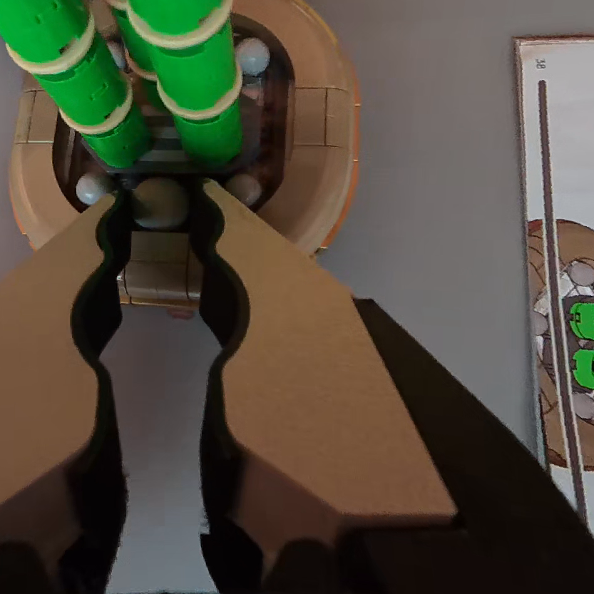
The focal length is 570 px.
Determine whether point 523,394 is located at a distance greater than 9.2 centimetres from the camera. yes
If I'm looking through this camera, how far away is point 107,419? 7.4 centimetres
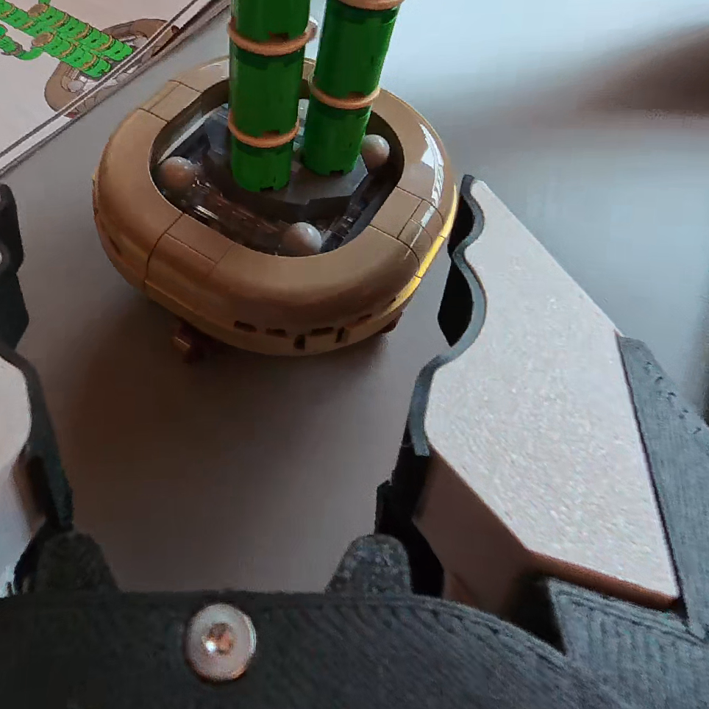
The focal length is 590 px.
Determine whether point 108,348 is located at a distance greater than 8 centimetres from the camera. yes
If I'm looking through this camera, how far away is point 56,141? 21.1 centimetres
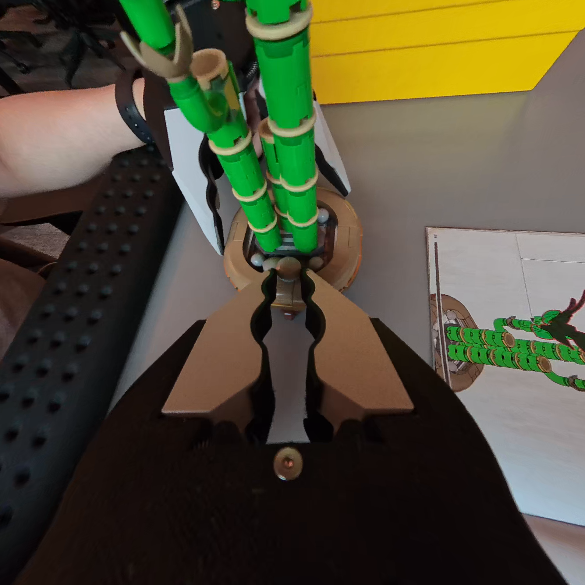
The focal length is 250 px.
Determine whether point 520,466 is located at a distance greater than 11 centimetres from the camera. yes
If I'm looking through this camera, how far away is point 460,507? 4.4 centimetres
